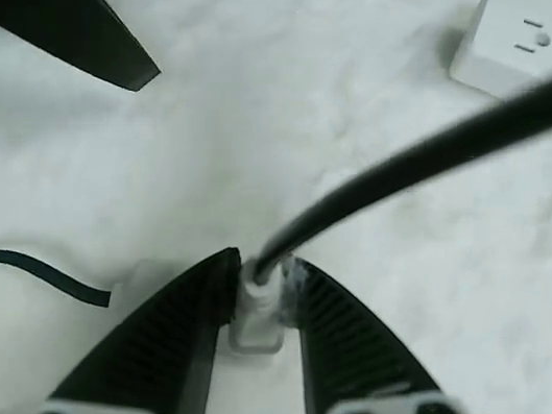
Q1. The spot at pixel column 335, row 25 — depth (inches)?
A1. 8.2

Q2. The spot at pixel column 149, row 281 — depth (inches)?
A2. 6.5

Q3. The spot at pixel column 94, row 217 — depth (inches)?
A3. 6.9

